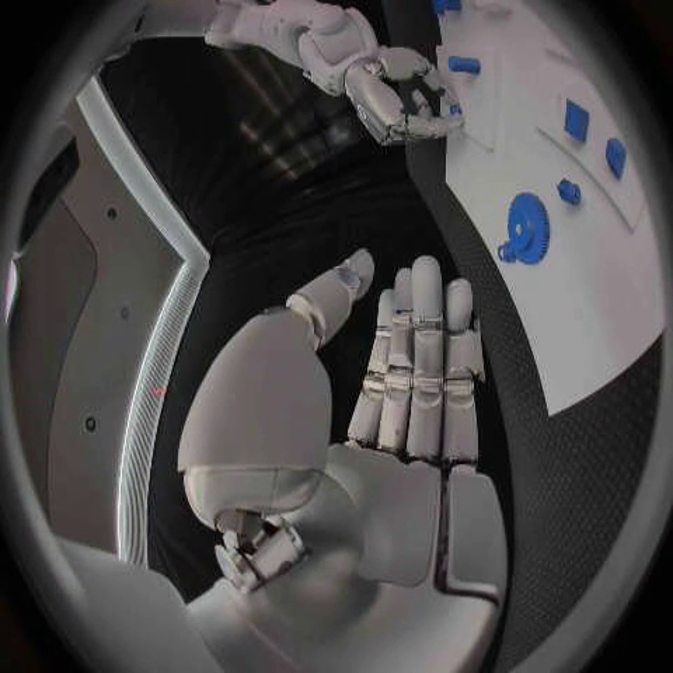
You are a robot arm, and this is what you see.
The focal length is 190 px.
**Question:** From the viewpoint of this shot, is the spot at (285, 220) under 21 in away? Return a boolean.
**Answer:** false

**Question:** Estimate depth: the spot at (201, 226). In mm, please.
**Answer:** 1383

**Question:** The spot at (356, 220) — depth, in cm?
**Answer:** 104.7

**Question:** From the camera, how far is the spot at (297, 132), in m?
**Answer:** 0.871

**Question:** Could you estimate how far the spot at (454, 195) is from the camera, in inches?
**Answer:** 11.6

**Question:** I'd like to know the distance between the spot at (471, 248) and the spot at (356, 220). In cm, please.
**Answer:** 88.1

